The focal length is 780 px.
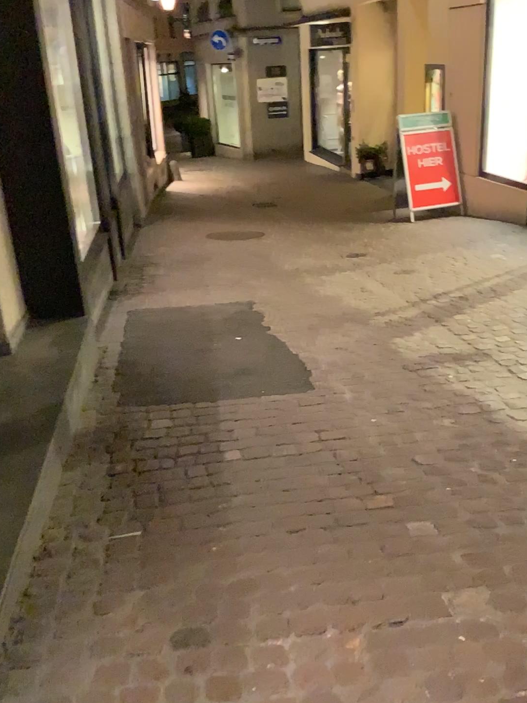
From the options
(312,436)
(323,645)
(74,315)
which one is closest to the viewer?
(323,645)

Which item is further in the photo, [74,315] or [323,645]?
[74,315]

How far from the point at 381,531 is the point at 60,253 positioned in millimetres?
2709

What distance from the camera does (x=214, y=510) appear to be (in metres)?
2.74

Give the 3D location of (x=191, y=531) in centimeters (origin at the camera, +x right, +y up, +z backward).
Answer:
(-24, -61, -260)

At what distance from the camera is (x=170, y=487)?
293 centimetres

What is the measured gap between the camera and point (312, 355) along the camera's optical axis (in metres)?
4.41

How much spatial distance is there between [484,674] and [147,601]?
3.10 feet

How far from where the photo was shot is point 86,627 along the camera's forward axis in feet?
6.90

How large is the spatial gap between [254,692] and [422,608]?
1.82ft

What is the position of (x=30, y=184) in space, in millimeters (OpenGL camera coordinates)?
(-1272, 915, -4324)

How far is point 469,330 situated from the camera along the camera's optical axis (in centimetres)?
470

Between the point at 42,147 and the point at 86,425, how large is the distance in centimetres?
173

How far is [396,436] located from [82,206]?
2773mm

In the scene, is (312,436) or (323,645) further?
(312,436)

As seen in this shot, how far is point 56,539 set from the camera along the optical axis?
2.59m

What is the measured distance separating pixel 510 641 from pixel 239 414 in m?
1.87

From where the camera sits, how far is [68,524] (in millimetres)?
2688

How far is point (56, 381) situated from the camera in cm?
364

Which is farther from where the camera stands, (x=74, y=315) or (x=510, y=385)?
(x=74, y=315)

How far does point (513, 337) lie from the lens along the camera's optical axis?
4507 millimetres

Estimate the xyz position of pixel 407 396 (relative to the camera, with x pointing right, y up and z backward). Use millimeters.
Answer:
(693, -216, -3713)

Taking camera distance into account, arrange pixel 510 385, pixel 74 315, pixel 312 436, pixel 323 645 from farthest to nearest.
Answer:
pixel 74 315 → pixel 510 385 → pixel 312 436 → pixel 323 645
